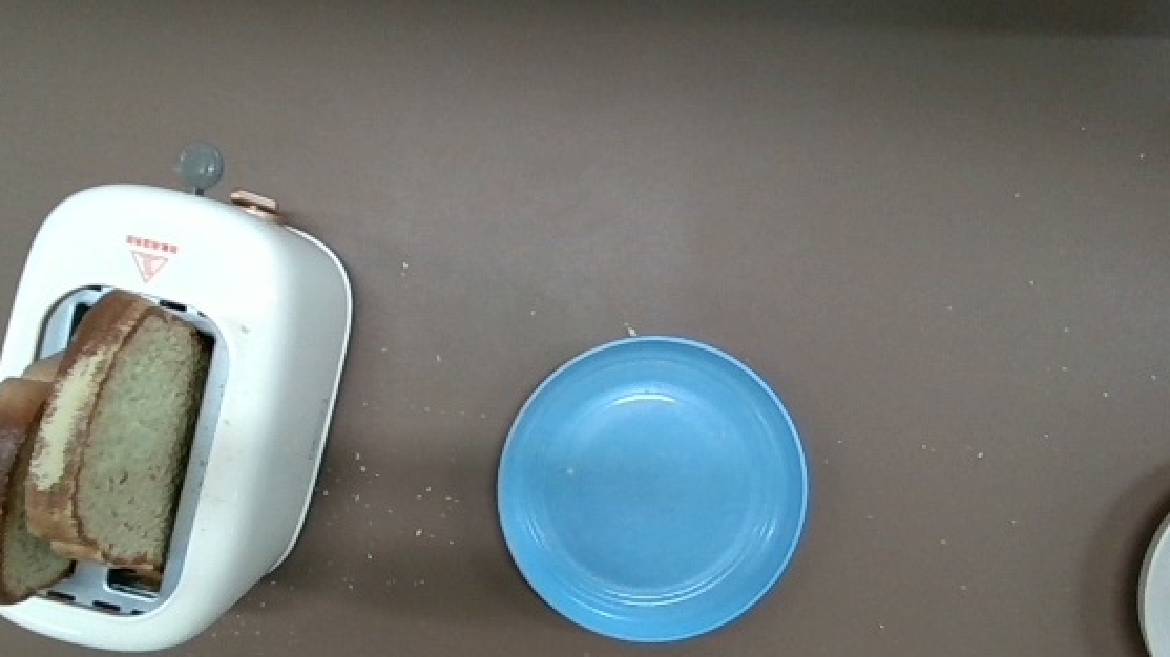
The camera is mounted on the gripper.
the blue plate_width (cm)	20
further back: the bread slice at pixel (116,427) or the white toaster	white toaster
